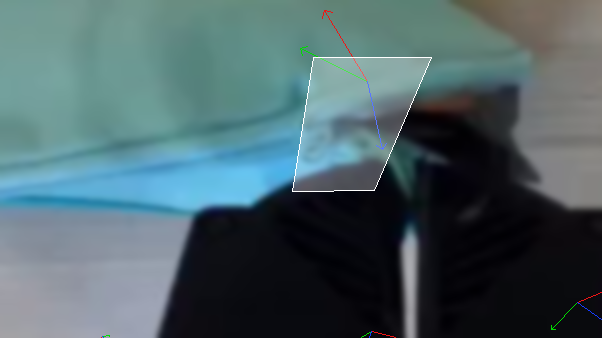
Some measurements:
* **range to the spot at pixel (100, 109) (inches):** 8.4
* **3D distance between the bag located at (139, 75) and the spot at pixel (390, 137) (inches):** 2.7
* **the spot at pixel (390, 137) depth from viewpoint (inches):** 7.7
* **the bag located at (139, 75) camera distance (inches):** 8.4
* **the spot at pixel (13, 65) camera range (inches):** 9.0
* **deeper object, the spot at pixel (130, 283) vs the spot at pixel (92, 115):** spot at pixel (130, 283)
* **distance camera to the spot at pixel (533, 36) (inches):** 10.6
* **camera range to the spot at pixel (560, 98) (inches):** 11.0
